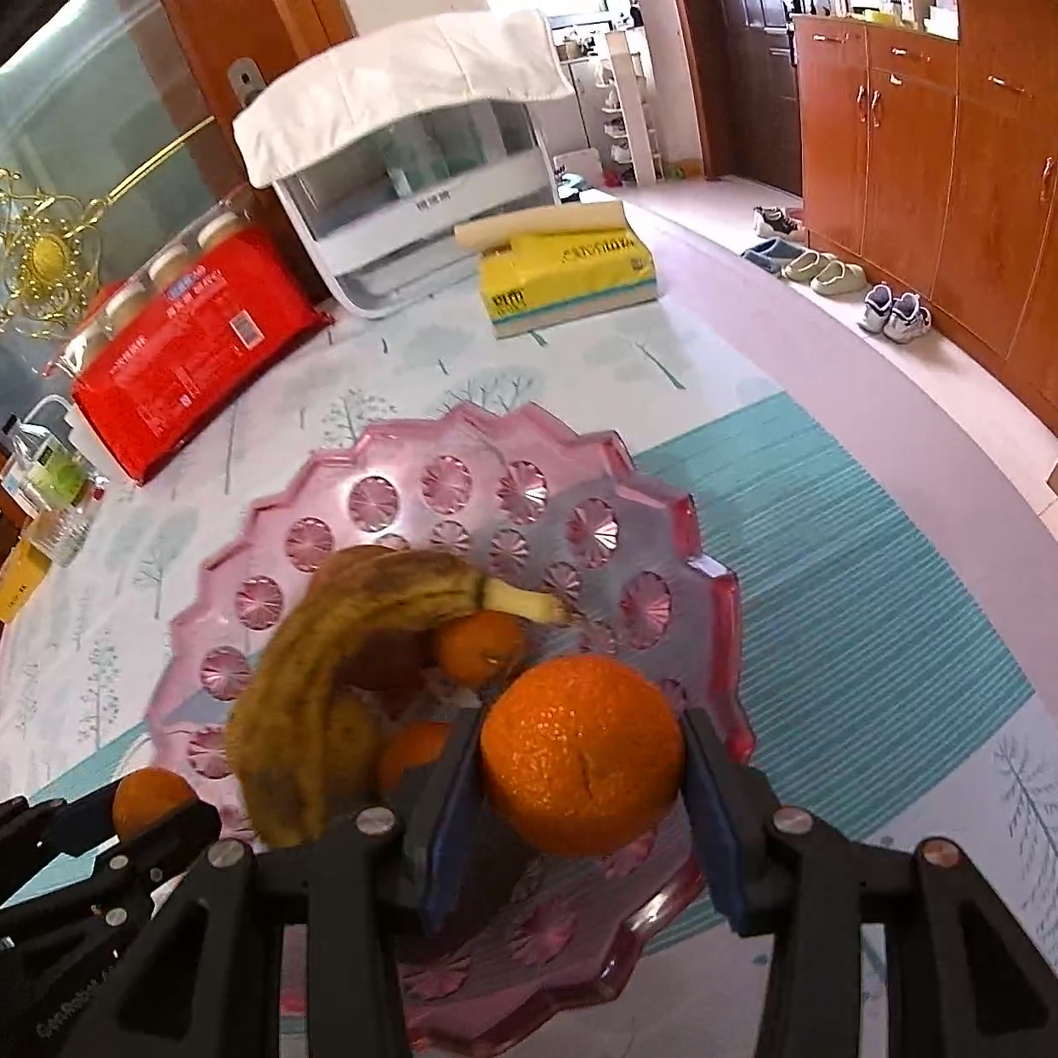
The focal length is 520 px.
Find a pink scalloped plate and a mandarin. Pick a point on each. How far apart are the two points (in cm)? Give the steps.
Pink scalloped plate: pixel (544, 504), depth ~ 23.3 cm
Mandarin: pixel (582, 742), depth ~ 10.0 cm
Offset across the image ~ 7.0 cm
Depth offset = 23.3 - 10.0 = 13.3 cm
Straight-line distance = sqrt(offset across the image**2 + depth offset**2) = sqrt(7.0**2 + 13.3**2) = 15.0 cm
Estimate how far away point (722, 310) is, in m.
0.353
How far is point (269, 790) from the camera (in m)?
0.129
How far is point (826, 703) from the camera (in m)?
0.204
